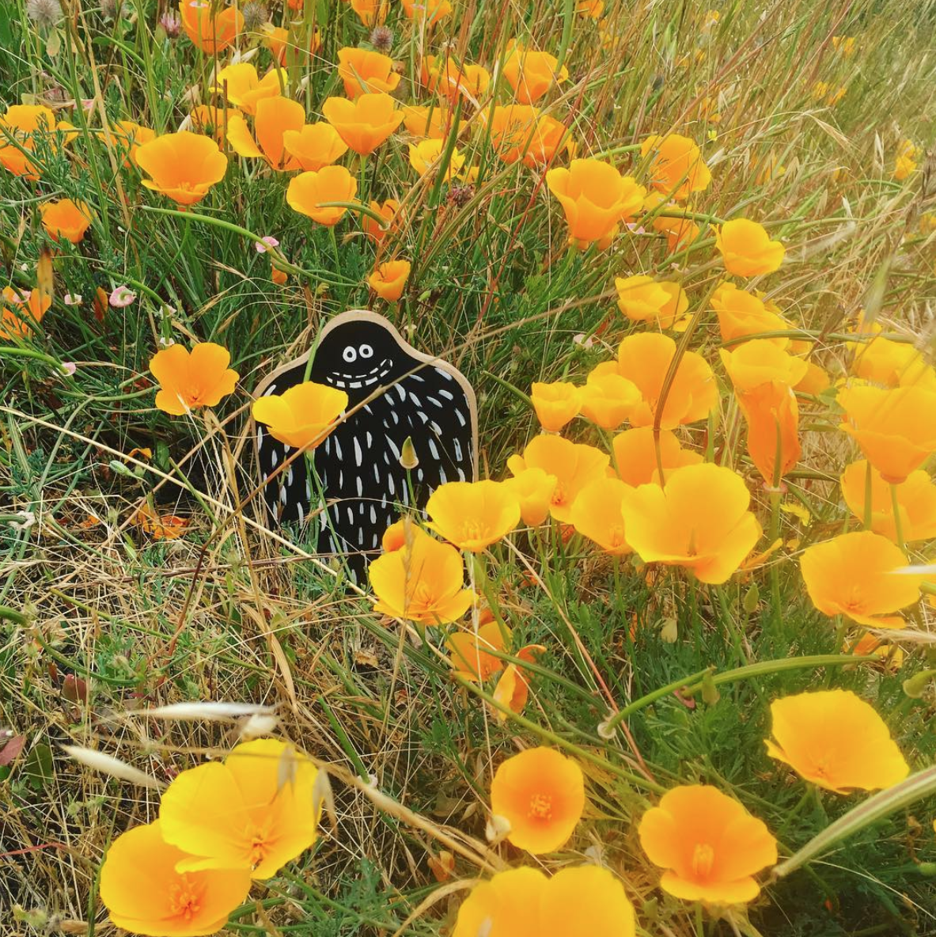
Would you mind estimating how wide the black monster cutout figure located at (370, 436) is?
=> 11.0 cm
